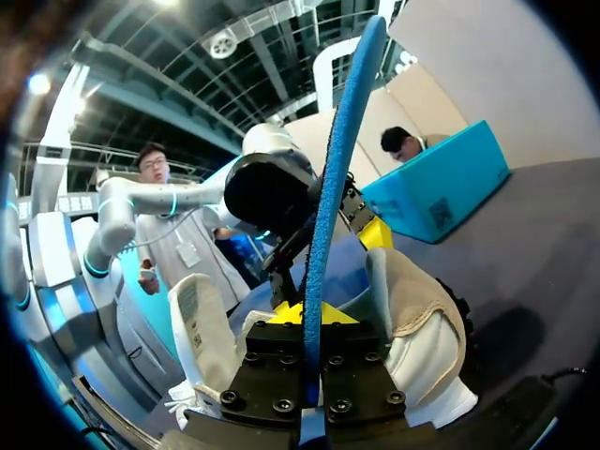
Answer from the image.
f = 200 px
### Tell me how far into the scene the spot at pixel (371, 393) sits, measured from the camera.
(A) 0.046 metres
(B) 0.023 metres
A

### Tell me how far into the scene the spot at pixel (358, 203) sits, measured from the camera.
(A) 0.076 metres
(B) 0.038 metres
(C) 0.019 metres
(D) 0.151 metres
D

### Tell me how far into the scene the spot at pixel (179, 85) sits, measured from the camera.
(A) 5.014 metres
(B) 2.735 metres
B

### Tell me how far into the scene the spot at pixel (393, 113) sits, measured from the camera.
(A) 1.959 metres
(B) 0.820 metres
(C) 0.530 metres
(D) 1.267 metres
A

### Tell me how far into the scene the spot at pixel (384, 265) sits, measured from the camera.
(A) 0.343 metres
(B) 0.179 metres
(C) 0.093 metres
C

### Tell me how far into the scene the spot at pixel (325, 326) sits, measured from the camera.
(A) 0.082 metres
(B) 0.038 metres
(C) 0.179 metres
A

